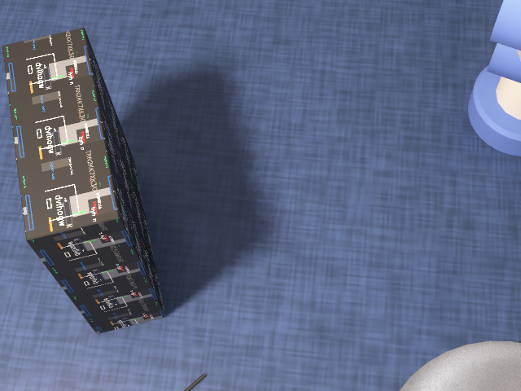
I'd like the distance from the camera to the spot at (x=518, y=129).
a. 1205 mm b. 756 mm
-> b
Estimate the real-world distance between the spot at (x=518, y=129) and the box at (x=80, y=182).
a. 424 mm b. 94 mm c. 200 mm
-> a
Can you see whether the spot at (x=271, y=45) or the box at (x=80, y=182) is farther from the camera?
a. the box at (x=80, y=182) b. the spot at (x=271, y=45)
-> b
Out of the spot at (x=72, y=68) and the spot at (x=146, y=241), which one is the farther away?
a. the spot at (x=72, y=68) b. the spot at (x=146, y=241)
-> b
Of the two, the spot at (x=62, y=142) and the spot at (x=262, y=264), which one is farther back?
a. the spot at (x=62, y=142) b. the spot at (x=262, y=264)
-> b
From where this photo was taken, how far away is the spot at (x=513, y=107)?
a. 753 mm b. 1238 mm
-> a
